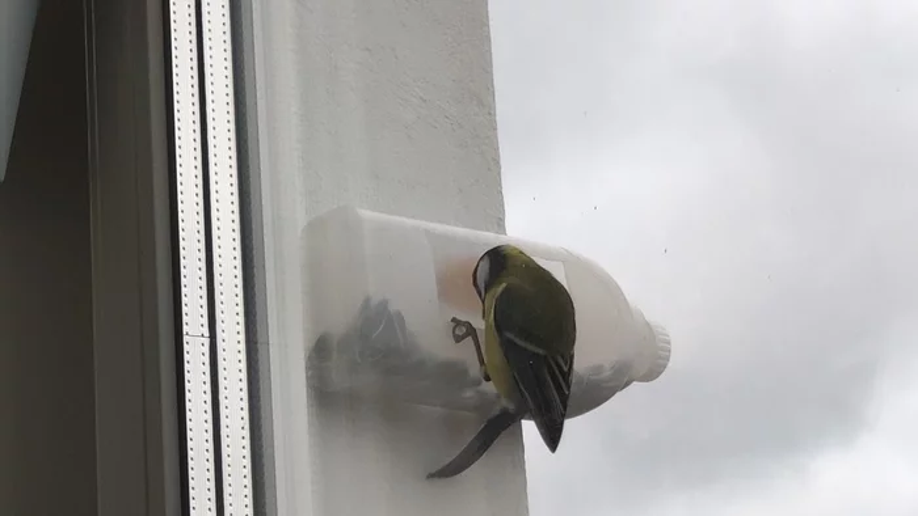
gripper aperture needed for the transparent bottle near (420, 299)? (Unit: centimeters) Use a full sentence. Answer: Side to side, the width of the transparent bottle near (420, 299) is about 11.3 cm.
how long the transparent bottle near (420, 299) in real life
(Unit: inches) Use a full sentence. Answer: The longest side of the transparent bottle near (420, 299) is approximately 9.1 in.
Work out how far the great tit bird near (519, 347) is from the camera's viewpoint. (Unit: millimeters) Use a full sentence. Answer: Seen from the camera, the great tit bird near (519, 347) lies at a depth of 1091 mm.
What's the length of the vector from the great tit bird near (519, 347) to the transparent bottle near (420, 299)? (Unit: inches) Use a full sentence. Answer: Going straight from the great tit bird near (519, 347) to the transparent bottle near (420, 299) covers 3.9 in.
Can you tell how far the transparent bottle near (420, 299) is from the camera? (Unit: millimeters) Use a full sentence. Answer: The transparent bottle near (420, 299) appears at a camera distance of 1166 mm.
